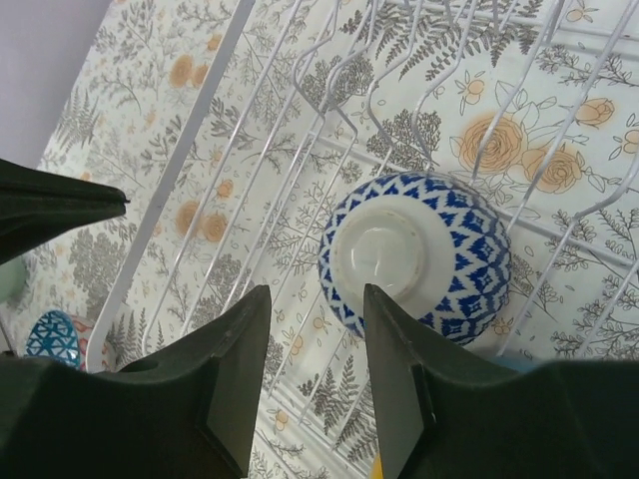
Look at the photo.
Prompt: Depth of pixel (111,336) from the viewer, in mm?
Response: 443

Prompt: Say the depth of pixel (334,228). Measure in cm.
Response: 22.3

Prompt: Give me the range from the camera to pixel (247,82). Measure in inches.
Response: 15.3

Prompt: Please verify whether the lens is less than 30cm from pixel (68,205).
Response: Yes.

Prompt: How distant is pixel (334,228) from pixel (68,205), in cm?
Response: 13.2

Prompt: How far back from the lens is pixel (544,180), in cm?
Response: 23.6

